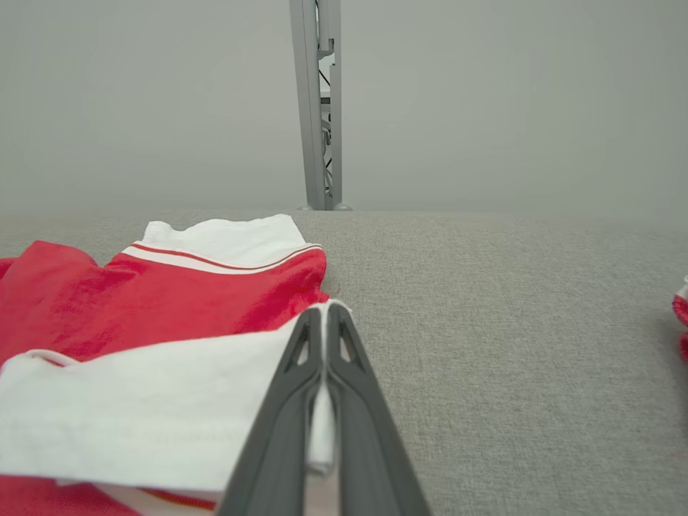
Query: Please report the distance between the lens and point (472, 282). (in mm)
Result: 263 mm.
Query: How far off is point (524, 366) from whoever took this picture? (in mm)
Result: 202 mm.
Query: depth from camera for point (80, 221)
(in mm)
Result: 371 mm.
